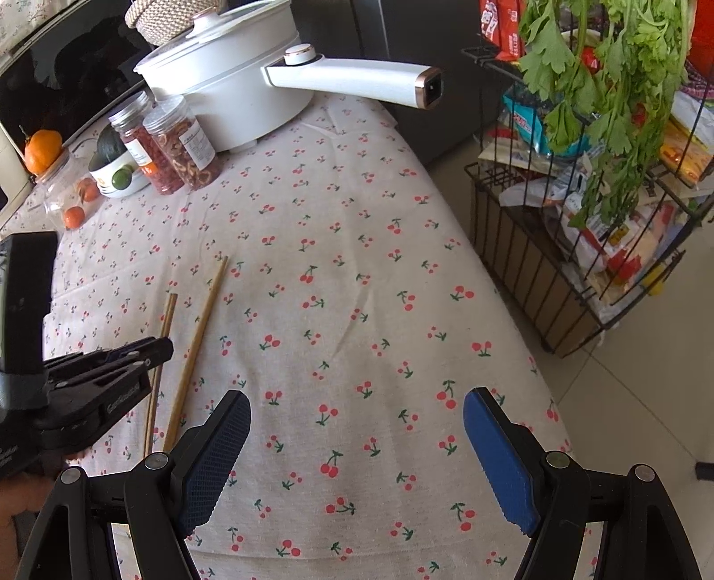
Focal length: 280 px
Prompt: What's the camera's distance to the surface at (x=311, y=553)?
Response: It's about 0.162 m away.

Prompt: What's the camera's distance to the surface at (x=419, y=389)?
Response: It's about 0.211 m away.

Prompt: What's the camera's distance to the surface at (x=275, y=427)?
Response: It's about 0.216 m away.

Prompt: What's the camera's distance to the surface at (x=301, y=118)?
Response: It's about 0.424 m away.

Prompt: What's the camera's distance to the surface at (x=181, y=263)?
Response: It's about 0.323 m away.

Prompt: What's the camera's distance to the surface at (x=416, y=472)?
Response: It's about 0.182 m away.

